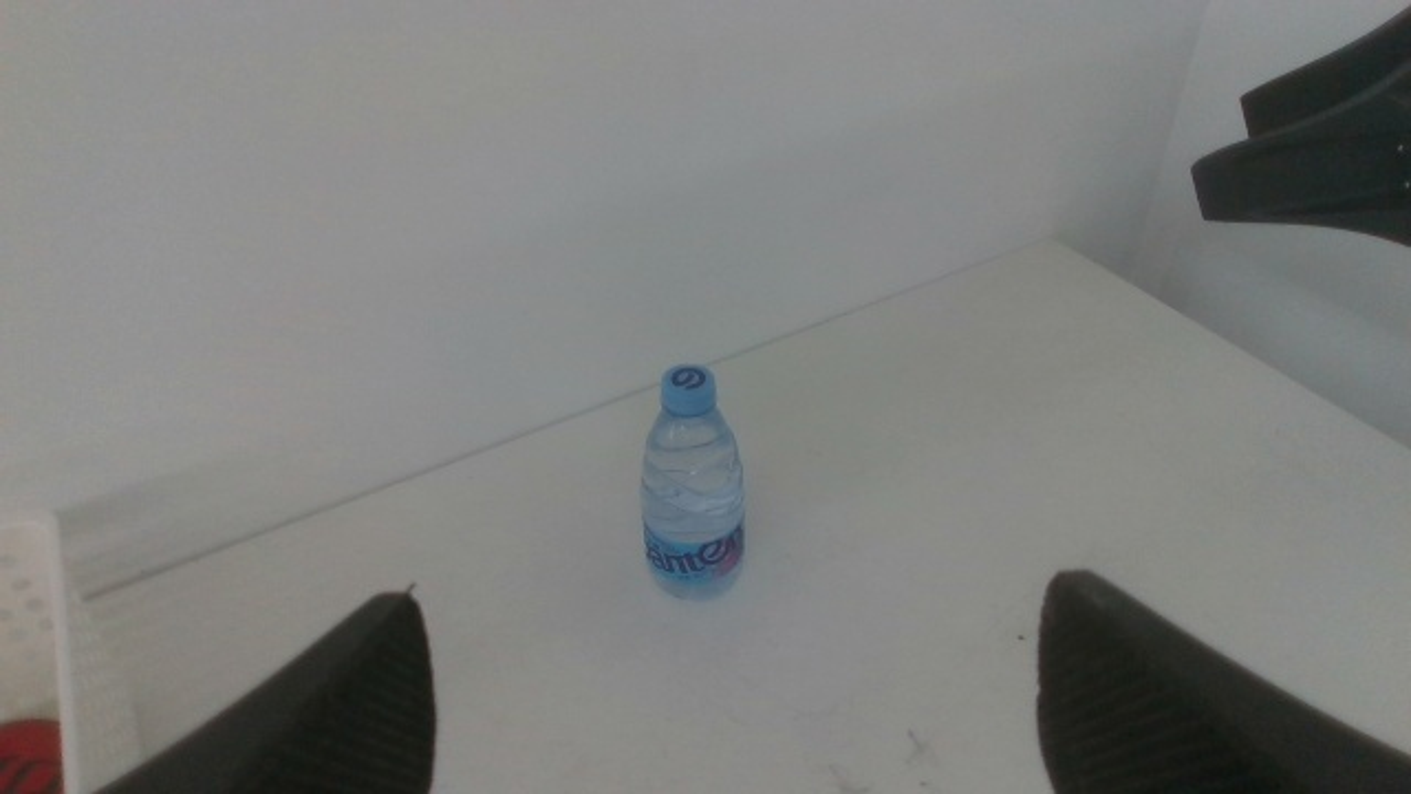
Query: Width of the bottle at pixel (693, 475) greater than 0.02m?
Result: yes
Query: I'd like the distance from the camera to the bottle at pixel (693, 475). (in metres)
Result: 0.568
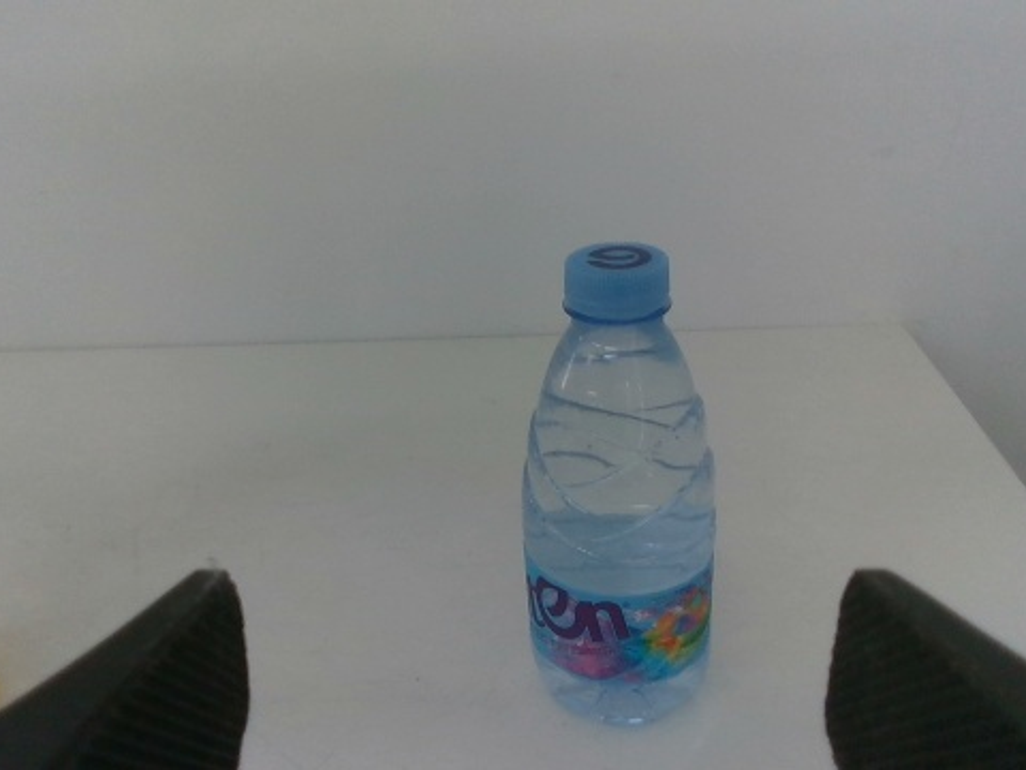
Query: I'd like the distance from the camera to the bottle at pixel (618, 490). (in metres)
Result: 0.299
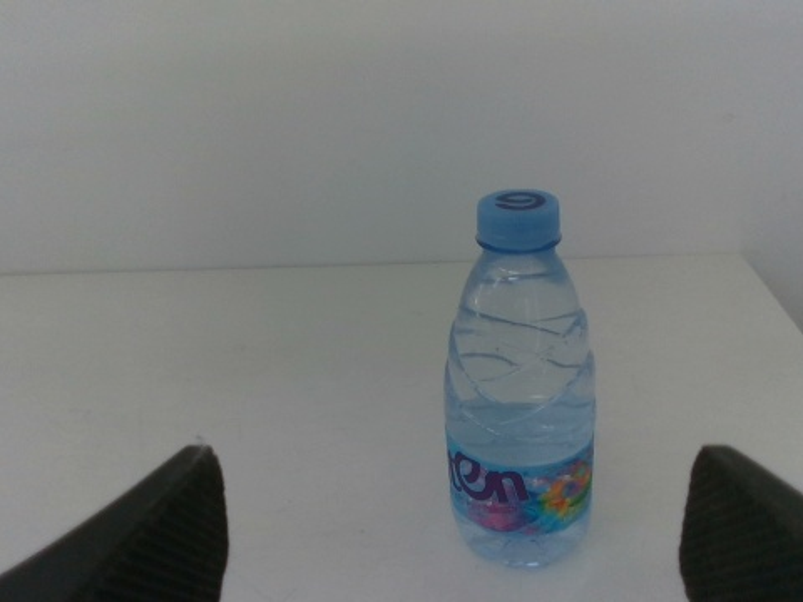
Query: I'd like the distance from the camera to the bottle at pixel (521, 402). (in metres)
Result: 0.299
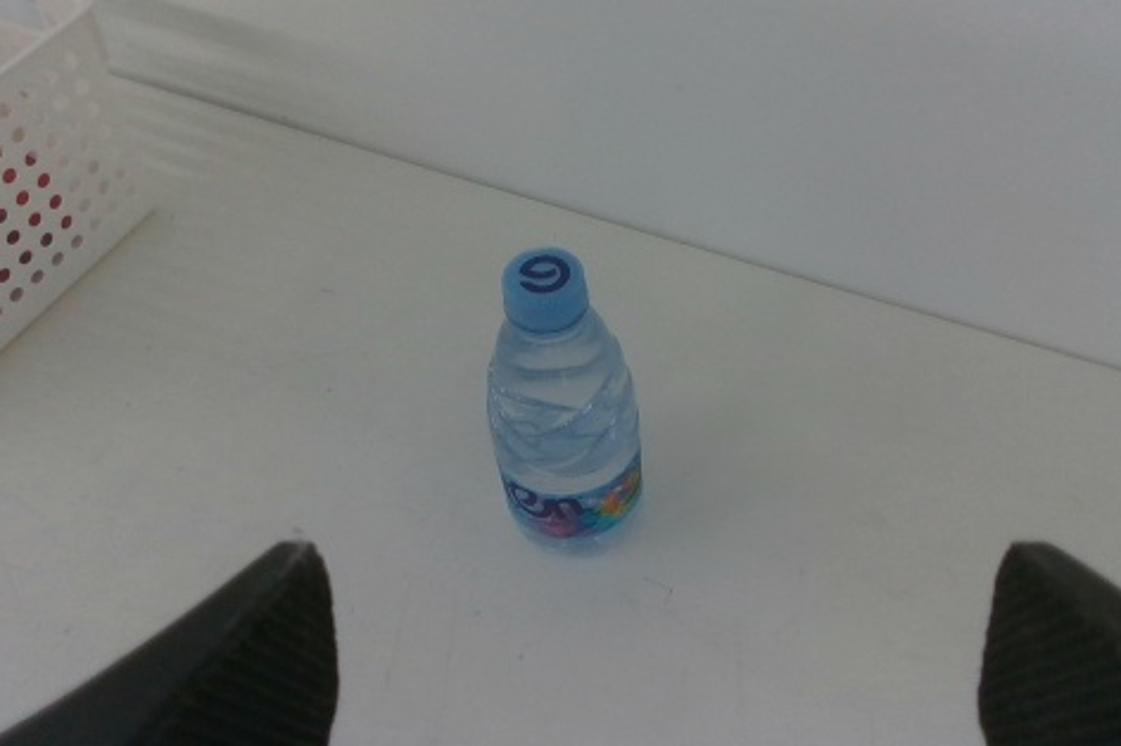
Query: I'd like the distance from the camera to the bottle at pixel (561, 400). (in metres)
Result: 0.416
